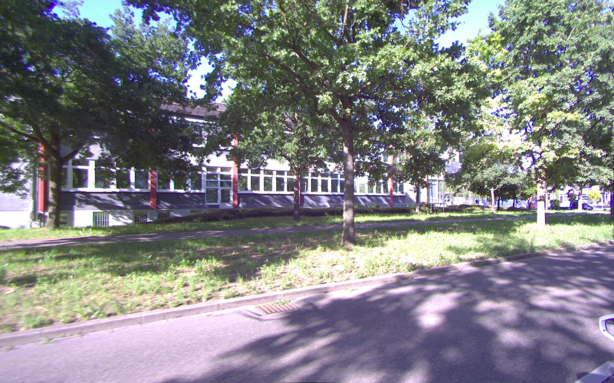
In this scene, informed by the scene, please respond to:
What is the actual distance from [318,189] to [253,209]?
378 inches

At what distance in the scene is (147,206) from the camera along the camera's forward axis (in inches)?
874

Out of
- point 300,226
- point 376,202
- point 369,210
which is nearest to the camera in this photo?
point 300,226

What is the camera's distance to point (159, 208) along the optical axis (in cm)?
2275

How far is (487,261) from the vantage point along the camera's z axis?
7.85 meters

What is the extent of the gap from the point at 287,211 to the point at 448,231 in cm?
1318

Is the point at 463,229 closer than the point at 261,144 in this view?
Yes

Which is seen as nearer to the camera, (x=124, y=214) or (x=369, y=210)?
(x=124, y=214)

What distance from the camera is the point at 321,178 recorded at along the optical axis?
3665cm

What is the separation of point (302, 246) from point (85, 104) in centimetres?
891

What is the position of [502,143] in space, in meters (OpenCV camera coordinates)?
(9.14, -2.30, 14.91)

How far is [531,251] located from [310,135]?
1298 cm

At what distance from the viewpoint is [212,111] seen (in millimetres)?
9145

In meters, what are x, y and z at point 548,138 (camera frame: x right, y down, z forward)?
(9.67, -2.15, 12.72)

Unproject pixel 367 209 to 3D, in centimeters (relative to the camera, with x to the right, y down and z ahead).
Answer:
(493, 130, 2676)

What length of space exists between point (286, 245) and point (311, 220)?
8.05 metres

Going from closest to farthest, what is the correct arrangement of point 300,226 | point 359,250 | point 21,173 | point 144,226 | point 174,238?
point 359,250 → point 174,238 → point 144,226 → point 300,226 → point 21,173

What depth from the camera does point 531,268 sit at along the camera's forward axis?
6.91 meters

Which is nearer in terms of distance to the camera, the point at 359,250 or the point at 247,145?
the point at 359,250

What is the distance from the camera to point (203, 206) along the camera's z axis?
24.3 meters

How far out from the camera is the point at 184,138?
50.0ft

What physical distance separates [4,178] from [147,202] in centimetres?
788

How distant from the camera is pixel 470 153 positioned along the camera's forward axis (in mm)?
15758
